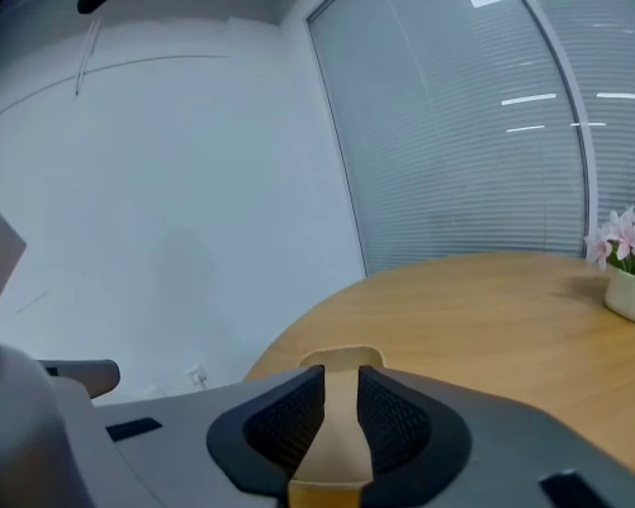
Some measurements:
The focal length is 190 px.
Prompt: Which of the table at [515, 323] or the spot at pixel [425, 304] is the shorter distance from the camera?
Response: the table at [515, 323]

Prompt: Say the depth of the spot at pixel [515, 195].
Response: about 0.430 m

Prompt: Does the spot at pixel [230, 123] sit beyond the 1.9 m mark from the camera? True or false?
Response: false

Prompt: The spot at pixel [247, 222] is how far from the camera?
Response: about 0.956 m

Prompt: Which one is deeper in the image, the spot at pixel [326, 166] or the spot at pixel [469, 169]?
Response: the spot at pixel [326, 166]

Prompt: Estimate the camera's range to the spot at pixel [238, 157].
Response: about 0.915 m

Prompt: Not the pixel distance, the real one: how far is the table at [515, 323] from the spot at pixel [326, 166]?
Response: about 1.082 m

